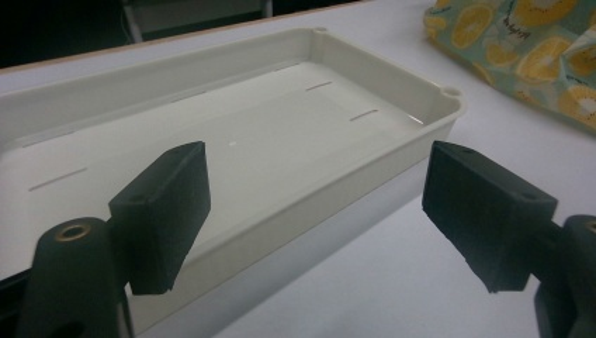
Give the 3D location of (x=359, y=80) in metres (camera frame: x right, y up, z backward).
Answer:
(0.063, 0.091, -0.314)

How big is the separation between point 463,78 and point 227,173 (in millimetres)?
295

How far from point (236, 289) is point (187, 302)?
24 mm

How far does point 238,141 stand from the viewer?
0.805 feet

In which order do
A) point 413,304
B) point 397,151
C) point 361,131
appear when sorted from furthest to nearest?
point 361,131
point 397,151
point 413,304

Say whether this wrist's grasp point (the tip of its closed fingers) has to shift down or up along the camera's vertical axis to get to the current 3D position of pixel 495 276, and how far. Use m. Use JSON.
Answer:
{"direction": "down", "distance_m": 0.033}

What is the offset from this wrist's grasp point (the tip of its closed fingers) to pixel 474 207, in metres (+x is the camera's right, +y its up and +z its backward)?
(0.045, -0.015, 0.023)

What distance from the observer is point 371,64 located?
29.4 cm

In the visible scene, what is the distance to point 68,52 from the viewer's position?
1327 millimetres

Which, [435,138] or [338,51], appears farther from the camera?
[338,51]

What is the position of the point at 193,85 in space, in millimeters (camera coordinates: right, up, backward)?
(-101, 81, -292)

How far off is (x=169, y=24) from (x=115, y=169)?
5.402 ft

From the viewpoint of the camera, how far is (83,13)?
1591 millimetres

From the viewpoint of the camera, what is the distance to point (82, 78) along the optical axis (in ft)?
0.78

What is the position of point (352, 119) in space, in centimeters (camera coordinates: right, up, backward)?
(4.8, 4.5, -27.4)

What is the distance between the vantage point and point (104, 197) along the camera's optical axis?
0.20 meters

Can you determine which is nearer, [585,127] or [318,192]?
[318,192]

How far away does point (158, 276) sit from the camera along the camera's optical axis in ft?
0.25

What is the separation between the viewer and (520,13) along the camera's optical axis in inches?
12.08

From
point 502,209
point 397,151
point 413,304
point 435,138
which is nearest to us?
point 502,209

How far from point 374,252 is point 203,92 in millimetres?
219

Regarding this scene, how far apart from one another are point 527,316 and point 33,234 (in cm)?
27.3

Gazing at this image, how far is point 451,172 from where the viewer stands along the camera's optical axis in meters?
0.09

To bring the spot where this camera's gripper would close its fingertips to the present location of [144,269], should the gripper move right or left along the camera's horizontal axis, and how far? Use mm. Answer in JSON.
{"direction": "left", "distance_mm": 42}

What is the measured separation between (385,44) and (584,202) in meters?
0.29

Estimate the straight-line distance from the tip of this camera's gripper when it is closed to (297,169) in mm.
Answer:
118
